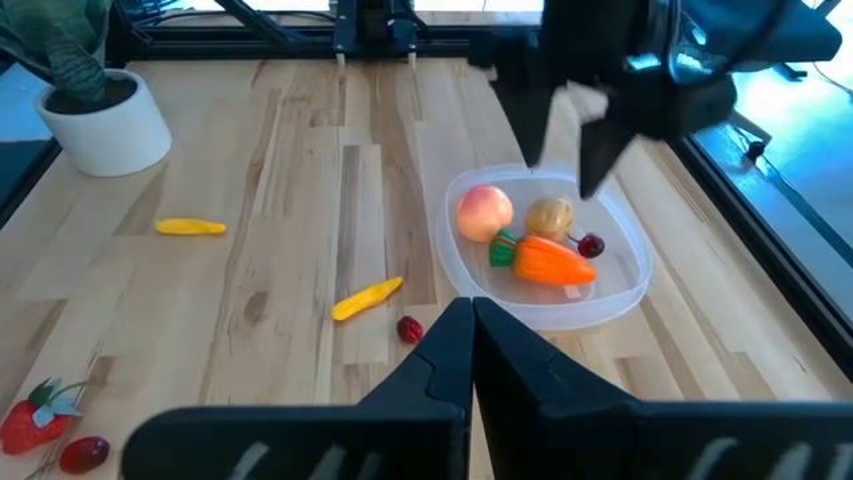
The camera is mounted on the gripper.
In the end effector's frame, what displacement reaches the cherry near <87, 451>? left 23 centimeters, then down 16 centimeters, then forward 11 centimeters
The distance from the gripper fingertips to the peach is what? 30 centimeters
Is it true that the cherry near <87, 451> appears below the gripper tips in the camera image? yes
